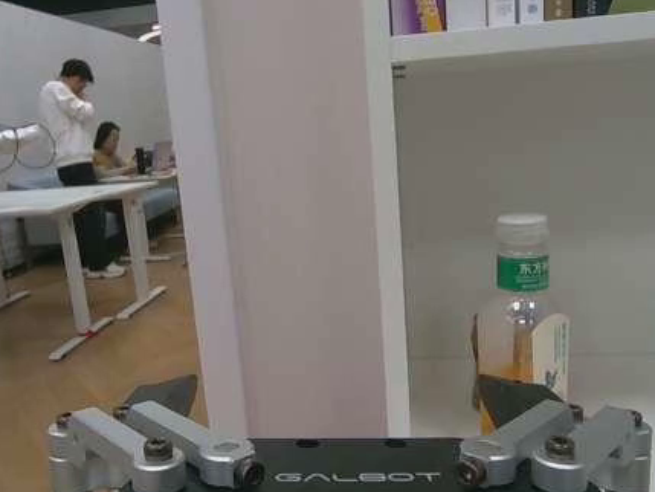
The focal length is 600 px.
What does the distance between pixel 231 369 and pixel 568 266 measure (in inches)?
16.68

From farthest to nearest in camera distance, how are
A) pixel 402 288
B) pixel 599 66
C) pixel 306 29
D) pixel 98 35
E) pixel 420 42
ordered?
pixel 98 35, pixel 306 29, pixel 599 66, pixel 402 288, pixel 420 42

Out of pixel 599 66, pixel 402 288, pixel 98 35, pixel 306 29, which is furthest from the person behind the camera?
pixel 98 35

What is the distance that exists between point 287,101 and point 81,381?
90.13 inches

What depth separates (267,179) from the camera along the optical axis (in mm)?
715

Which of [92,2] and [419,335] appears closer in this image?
[419,335]

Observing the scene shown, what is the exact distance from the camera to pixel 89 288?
4.033 meters

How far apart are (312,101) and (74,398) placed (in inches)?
84.97

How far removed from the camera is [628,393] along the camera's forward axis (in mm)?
608

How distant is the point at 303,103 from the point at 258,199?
0.412 feet

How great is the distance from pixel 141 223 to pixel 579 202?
3.373 m

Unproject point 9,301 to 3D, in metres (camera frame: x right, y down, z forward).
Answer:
(-2.077, 0.364, 3.820)

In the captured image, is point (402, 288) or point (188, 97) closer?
point (402, 288)

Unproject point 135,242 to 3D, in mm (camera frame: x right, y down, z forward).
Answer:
(-1173, -23, 3596)

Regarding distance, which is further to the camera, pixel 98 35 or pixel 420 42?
pixel 98 35

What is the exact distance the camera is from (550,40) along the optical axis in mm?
414

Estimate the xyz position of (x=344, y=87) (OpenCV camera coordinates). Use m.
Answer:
(0.018, -0.179, 0.678)

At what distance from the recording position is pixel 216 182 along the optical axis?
713 millimetres

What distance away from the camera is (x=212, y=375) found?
766 millimetres

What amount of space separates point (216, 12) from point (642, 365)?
2.031 feet

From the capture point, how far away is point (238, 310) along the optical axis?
2.479 ft

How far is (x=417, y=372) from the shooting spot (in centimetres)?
68.7

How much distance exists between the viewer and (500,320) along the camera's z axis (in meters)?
0.486
